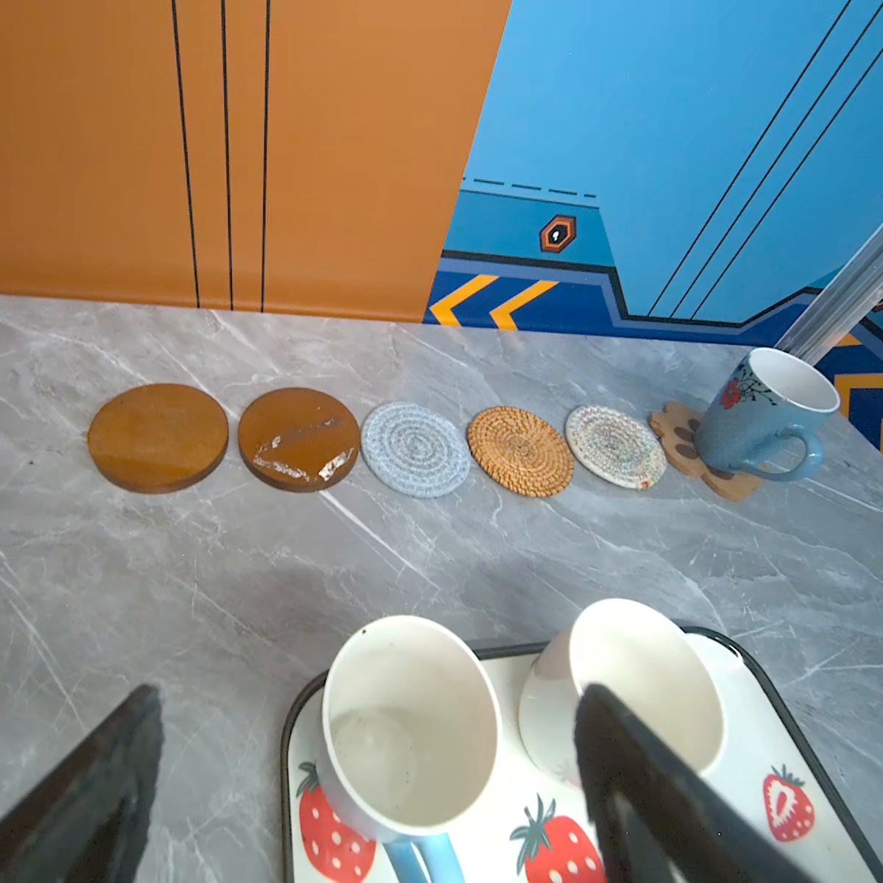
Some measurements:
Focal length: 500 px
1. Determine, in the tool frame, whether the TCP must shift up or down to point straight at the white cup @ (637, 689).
Down
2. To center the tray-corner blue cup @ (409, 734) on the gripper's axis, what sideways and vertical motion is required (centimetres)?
2.6 centimetres to the right, 20.1 centimetres down
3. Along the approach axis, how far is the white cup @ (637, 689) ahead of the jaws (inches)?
5.3 inches
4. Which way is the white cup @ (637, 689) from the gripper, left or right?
Right
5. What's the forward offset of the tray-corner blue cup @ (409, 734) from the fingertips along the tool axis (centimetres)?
13.1 centimetres
